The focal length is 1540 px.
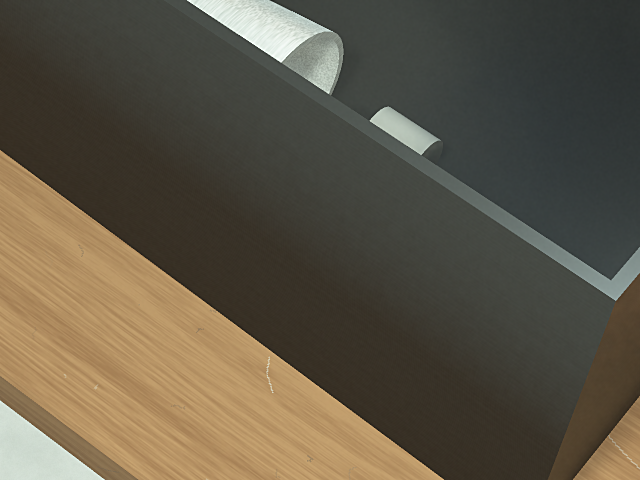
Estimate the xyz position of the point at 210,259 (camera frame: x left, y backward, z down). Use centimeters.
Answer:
(4.2, -59.8, 0.8)

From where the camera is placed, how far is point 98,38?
0.539 metres

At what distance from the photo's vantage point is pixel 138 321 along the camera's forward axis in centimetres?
62.3

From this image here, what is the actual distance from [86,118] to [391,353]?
14.9cm

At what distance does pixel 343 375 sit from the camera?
23.13 inches

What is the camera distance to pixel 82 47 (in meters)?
0.552

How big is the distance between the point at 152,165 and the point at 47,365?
0.312ft

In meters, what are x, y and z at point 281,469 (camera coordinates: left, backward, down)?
(0.015, -0.589, 0.088)

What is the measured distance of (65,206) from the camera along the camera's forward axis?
25.69 inches

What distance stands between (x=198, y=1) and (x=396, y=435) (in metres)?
0.195

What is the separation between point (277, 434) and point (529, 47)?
22.8 centimetres

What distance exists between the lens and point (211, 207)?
1.863 feet

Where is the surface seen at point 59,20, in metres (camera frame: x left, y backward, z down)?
(0.093, -0.550, -0.078)

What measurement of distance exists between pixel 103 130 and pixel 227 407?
0.386 feet

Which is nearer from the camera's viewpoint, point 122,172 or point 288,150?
point 288,150

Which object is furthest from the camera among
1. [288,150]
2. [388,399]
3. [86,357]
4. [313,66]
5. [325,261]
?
[313,66]

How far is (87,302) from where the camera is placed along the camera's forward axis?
62.7 centimetres

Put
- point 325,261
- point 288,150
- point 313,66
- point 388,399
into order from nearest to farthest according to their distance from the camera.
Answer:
point 288,150, point 325,261, point 388,399, point 313,66

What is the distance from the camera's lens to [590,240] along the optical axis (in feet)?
2.134

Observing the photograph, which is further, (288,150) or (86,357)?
(86,357)

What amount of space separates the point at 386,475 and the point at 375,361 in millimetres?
54

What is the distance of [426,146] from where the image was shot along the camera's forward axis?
64.2 centimetres

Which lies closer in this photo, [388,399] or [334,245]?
[334,245]
